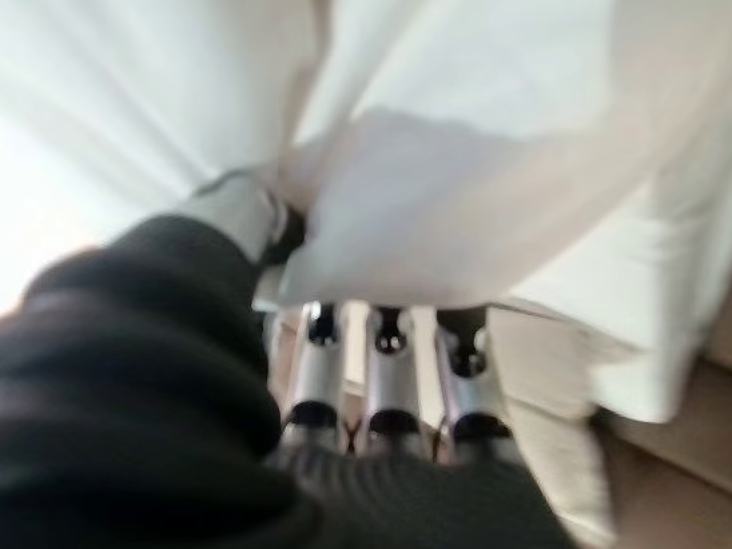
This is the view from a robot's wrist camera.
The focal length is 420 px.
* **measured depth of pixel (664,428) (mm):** 710
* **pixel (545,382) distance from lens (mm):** 695
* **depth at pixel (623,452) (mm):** 731
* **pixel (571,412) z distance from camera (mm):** 714
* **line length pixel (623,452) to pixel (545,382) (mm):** 180
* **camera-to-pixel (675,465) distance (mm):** 690
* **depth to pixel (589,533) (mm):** 711
